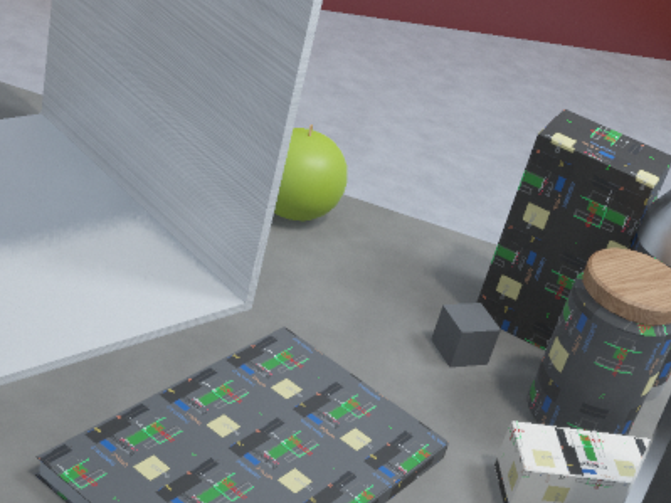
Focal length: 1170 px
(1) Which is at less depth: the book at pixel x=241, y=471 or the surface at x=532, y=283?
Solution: the book at pixel x=241, y=471
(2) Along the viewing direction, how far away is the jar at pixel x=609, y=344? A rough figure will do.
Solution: 77 centimeters
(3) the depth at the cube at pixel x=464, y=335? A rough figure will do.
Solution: 86 centimeters
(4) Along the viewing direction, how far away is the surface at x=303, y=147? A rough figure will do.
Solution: 96 centimeters
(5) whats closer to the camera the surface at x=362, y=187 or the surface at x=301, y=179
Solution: the surface at x=301, y=179
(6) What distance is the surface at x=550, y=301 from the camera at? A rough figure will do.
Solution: 90 centimeters
